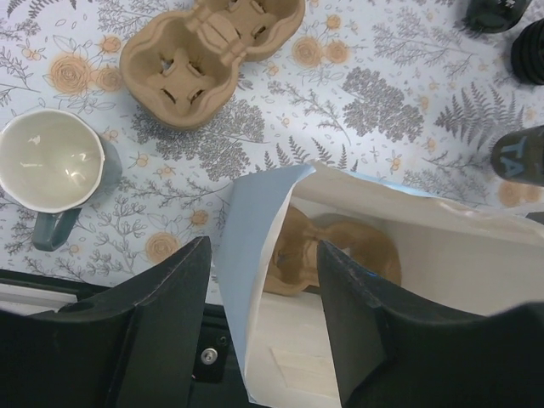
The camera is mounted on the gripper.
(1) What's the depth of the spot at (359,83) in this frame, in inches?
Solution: 17.3 inches
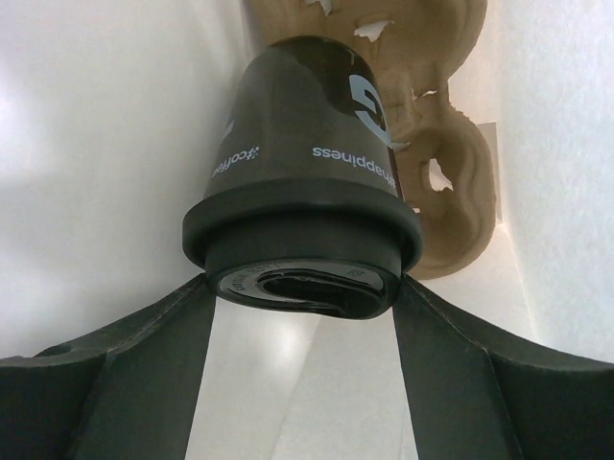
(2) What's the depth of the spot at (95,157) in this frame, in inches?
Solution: 7.3 inches
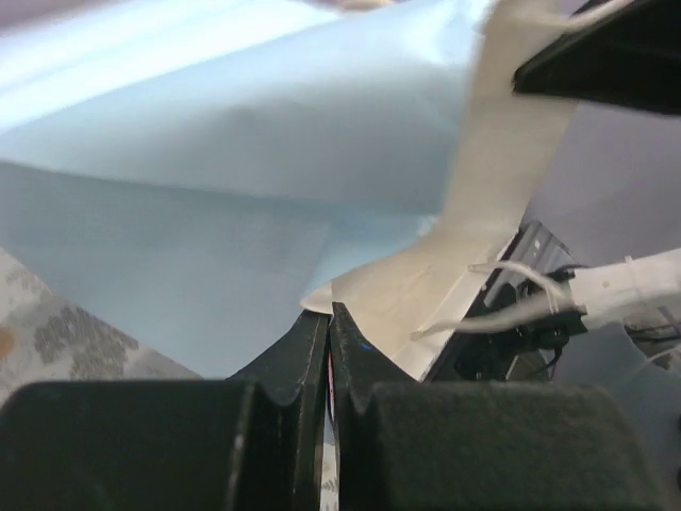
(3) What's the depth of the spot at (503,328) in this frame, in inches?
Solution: 22.6 inches
